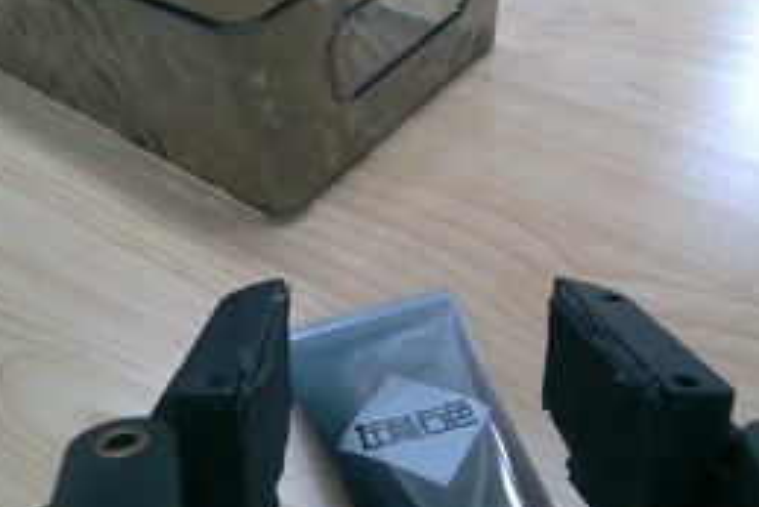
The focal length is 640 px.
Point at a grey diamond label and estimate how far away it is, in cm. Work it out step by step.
Position in the image: (414, 426)
Edge pixels: (365, 410), (470, 446)
Apparent size = √((470 − 365)² + (446 − 410)²) = 111 px
True size ≈ 2.8 cm
Depth = focal length × true size ÷ apparent size = 640 × 2.8 ÷ 111 = 16.1 cm
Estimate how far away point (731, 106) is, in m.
0.26
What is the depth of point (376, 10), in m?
0.21
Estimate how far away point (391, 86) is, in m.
0.24
